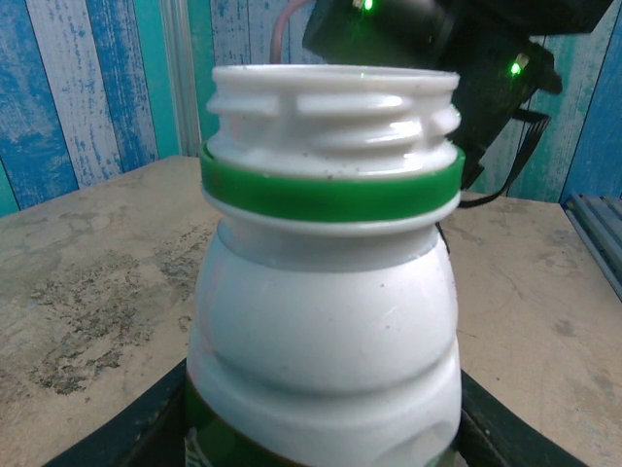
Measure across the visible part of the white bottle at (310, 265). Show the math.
Physical span ≈ 4.8 cm
Edge pixels: (202, 265), (450, 267)
Span in the image = √((450 - 202)² + (267 - 265)²) = 248 px
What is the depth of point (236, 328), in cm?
6.4
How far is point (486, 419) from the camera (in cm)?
6.7
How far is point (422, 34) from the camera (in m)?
0.18
